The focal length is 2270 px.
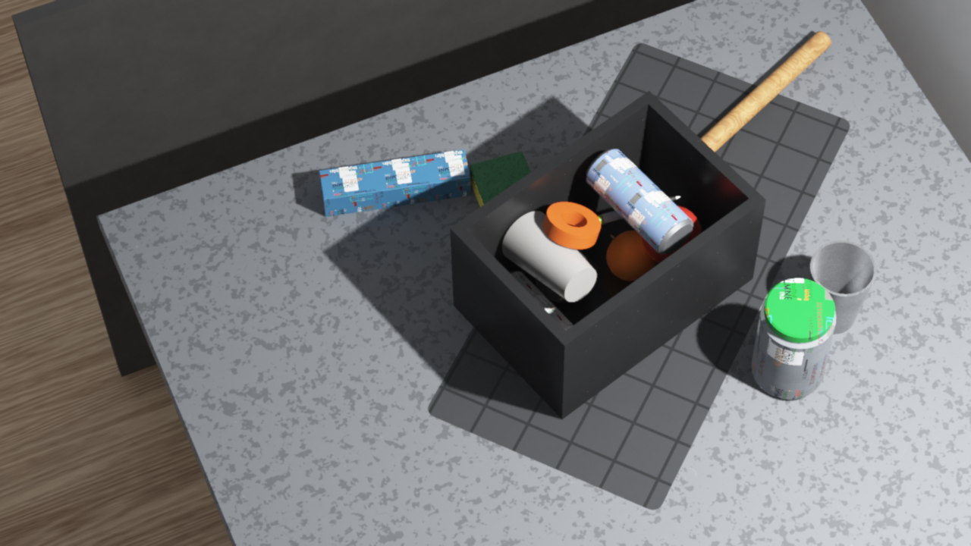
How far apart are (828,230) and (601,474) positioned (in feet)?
1.43

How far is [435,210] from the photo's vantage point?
278.3 cm

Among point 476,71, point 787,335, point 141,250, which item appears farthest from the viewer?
point 476,71

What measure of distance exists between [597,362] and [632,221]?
0.17 metres

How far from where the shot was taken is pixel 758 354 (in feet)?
8.53

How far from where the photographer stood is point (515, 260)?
2.63 meters

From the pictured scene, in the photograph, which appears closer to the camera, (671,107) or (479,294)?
(479,294)

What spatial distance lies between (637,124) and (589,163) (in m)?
0.07

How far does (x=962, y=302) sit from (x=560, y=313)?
484mm

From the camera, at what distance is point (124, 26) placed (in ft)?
9.38

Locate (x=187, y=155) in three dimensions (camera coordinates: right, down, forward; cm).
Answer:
(-41.0, -16.1, 313.0)

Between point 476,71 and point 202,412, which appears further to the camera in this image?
point 476,71

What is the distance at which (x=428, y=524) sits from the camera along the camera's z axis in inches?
100.76

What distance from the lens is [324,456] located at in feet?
8.55

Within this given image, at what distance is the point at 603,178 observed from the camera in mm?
2615

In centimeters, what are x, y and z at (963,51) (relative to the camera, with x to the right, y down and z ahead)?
(59.7, -27.7, 283.7)

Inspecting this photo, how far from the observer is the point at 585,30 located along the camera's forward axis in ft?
10.78

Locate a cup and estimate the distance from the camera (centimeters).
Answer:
(548,258), 259.8 centimeters
